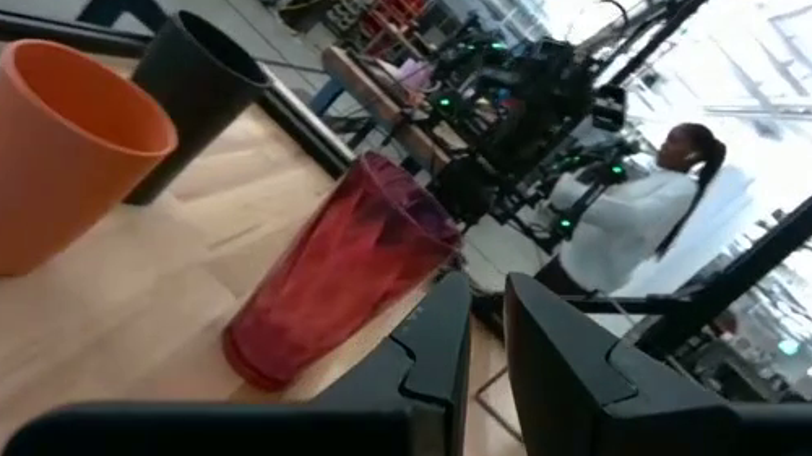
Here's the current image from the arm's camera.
Operator: Suppose this picture is shown in a mirrored, selfie-style preview. Does the small orange cup located at column 44, row 154 appear on the left or right side of the larger translucent red-pink cup located at column 336, row 276? Format: JSON
Robot: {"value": "right"}
Operator: If an object at the centre and the black cup located at column 202, row 90 were listed from left to right, would the black cup located at column 202, row 90 be listed before or after the centre object? Format: JSON
Robot: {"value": "before"}
Operator: Seen from the camera, does reaching the black cup located at column 202, row 90 from its left put the hand between the small orange cup located at column 44, row 154 and the black cup located at column 202, row 90? Format: JSON
Robot: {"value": "yes"}
Operator: If the robot must leave behind whichever item appears nearer the top of the photo, which of the larger translucent red-pink cup located at column 336, row 276 or the black cup located at column 202, row 90 does it take? Format: JSON
Robot: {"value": "the larger translucent red-pink cup"}
Operator: Camera's-eye view: which sideways move, right or left, would risk hitting the larger translucent red-pink cup located at column 336, row 276? Format: JSON
Robot: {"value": "left"}
